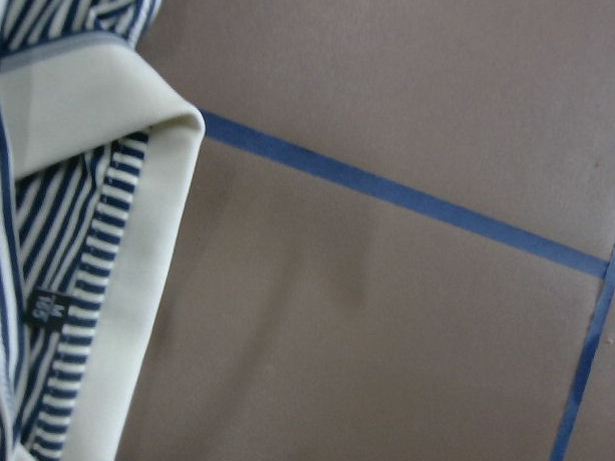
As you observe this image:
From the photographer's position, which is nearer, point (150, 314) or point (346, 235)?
point (150, 314)

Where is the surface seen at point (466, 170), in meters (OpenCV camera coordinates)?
(0.078, -0.029, 0.226)

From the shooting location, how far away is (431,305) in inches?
8.88

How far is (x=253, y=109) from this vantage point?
192mm

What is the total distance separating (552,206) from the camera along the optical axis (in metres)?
0.24

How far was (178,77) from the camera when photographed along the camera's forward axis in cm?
18.2

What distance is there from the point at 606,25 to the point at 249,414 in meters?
0.27

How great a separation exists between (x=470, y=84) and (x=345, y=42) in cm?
6.6

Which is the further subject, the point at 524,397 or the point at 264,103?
the point at 524,397

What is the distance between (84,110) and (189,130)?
0.116 feet

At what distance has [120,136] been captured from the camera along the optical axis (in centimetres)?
16.5

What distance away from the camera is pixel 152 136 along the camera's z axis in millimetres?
171

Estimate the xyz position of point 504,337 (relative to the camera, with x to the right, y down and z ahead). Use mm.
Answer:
(102, 56, 241)

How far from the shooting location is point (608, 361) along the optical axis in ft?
0.87

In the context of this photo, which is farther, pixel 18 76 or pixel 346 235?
pixel 346 235

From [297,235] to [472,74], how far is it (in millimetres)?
116

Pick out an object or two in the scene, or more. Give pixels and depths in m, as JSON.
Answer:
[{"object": "small dark label", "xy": [46, 308], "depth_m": 0.169}]

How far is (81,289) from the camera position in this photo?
171 millimetres
